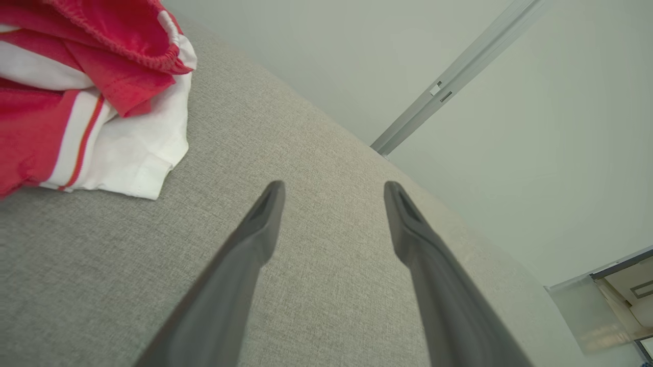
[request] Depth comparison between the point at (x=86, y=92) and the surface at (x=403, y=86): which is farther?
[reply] surface at (x=403, y=86)
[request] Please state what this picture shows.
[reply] The picture shows two gripper fingers above a grey, textured surface, with red and white fabric lying at the upper left.
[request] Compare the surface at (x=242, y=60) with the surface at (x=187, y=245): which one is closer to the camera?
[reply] surface at (x=187, y=245)
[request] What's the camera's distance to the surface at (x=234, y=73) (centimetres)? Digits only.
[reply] 32.6
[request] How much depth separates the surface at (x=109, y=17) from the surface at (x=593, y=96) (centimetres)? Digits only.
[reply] 46.4
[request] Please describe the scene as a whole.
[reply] A grey, fabric-like surface fills much of the view, with a crumpled piece of red and white cloth resting on it at the upper left. Two grey gripper fingers extend upward from the bottom edge with nothing held between them. Beyond the surface are pale, plain panels with a metallic strip running between them.
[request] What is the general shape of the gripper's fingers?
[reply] Long and narrow, with blunt tips.
